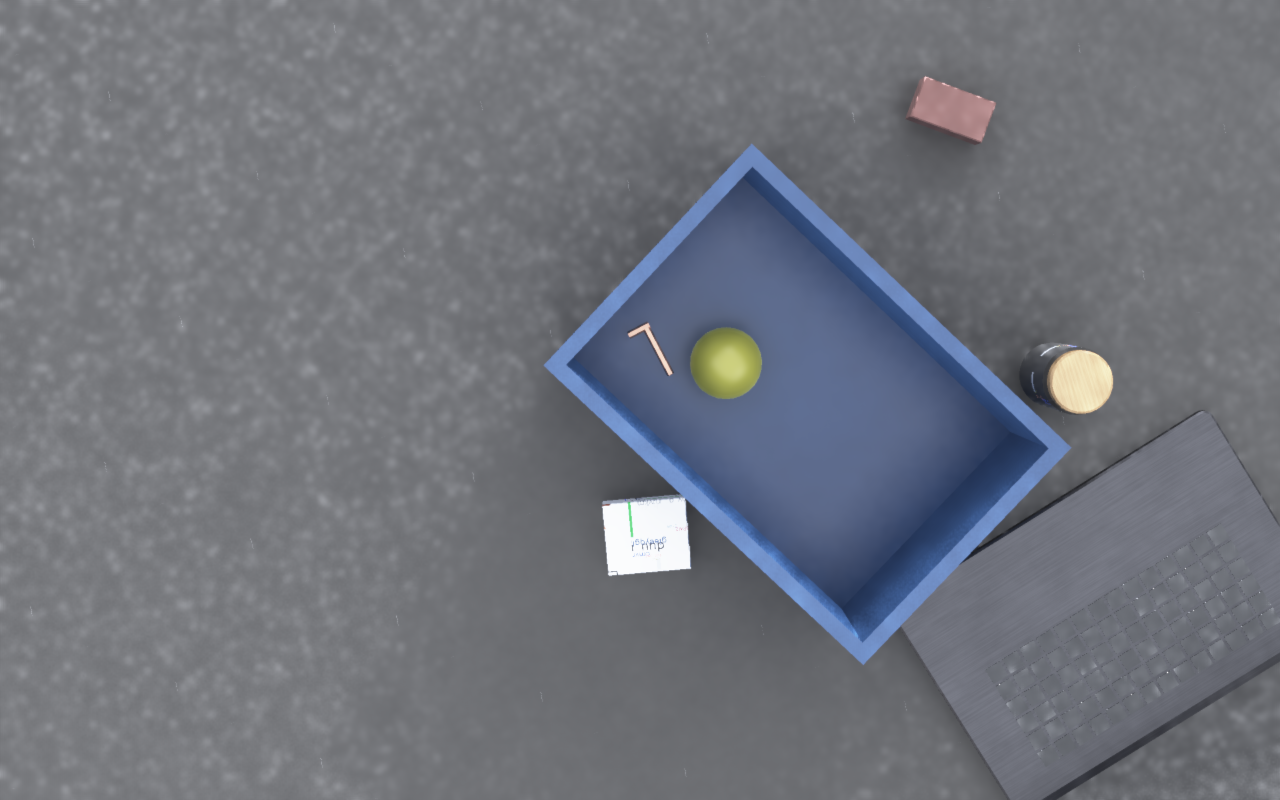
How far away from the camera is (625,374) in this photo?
1.805 meters

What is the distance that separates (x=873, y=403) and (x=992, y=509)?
20.3cm

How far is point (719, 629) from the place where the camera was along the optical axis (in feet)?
5.986

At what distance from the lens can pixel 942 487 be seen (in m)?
1.813

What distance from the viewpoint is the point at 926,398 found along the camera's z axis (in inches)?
71.16

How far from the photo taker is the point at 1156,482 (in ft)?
5.921

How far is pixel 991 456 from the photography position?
5.893 ft

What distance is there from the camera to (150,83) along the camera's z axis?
1787 mm

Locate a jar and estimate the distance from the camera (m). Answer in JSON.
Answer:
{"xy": [1066, 378], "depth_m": 1.681}

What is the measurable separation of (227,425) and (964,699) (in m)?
0.748

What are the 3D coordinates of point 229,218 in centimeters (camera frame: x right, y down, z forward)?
(-38.7, -17.1, 179.6)

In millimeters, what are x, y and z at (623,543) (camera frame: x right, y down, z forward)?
(-15, 135, 1790)

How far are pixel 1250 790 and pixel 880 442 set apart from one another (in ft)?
1.504

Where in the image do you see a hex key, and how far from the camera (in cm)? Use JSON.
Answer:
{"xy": [654, 345], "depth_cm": 179.6}

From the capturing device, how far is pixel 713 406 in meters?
1.807

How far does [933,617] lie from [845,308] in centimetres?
30.6
